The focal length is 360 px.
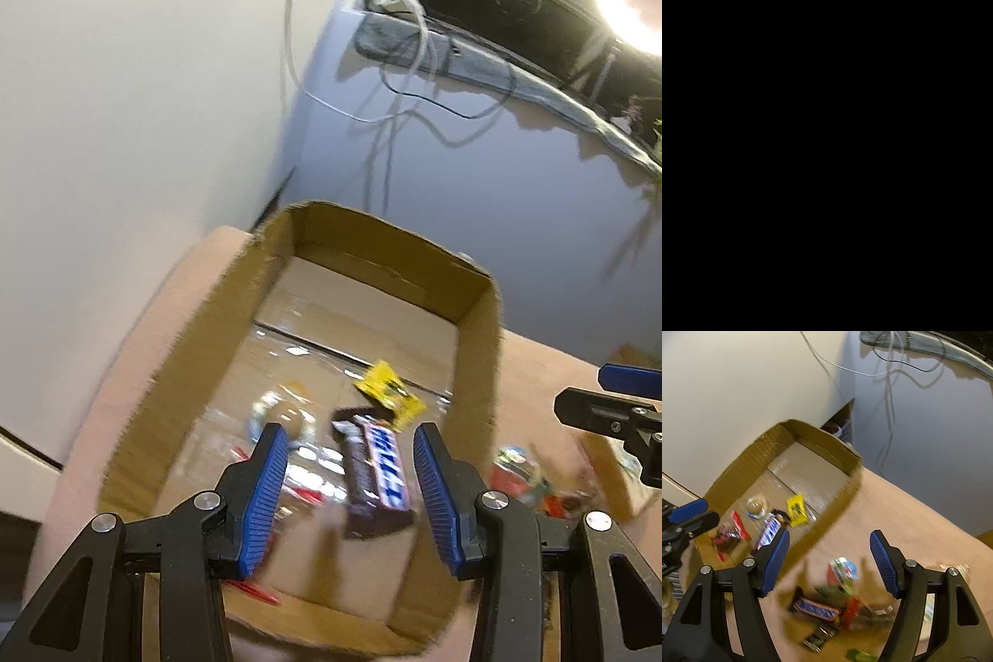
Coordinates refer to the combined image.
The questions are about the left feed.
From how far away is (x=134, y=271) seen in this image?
235mm

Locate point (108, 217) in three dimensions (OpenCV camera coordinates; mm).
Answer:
(-137, -70, 181)

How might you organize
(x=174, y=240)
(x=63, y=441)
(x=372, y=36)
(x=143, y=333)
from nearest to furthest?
(x=63, y=441)
(x=143, y=333)
(x=174, y=240)
(x=372, y=36)

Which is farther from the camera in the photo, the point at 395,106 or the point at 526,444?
the point at 395,106

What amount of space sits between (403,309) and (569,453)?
198 mm

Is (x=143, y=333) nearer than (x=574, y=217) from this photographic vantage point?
Yes

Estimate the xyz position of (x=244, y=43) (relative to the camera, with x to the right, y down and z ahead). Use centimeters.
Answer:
(-8.0, -25.3, 23.3)

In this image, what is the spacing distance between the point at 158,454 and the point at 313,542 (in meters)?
0.10

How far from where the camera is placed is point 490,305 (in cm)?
24.5

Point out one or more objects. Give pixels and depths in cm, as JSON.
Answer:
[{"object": "yellow packet", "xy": [390, 393], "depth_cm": 23.7}]

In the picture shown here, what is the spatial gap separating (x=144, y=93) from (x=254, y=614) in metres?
0.28

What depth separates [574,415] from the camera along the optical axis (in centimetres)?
14.0

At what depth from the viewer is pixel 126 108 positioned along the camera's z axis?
5.91 inches

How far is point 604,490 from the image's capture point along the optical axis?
0.23 metres

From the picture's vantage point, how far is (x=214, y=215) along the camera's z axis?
35.4cm

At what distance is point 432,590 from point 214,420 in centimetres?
16.3

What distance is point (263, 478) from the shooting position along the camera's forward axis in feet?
0.28

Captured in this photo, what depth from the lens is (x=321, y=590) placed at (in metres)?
0.16
